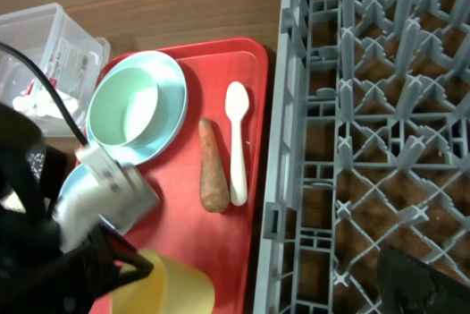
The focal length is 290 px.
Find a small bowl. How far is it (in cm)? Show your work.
Pixel: (125, 98)
Endpoints: (110, 145), (135, 67)
Apparent size = sqrt((135 - 110)**2 + (145 - 67)**2) = 82 px
Actual size ~ 11.8 cm
Depth = focal length * actual size / apparent size = 290 * 11.8 / 82 = 41.7 cm
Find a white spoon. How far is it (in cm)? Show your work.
Pixel: (236, 96)
Endpoints: (237, 81), (237, 205)
Apparent size = 205 - 81 = 124 px
Actual size ~ 16.0 cm
Depth = focal length * actual size / apparent size = 290 * 16.0 / 124 = 37.4 cm
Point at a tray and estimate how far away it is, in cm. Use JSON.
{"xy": [200, 237], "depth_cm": 36.0}
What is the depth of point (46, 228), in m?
0.210
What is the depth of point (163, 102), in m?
0.405
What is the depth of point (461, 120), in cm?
27.6
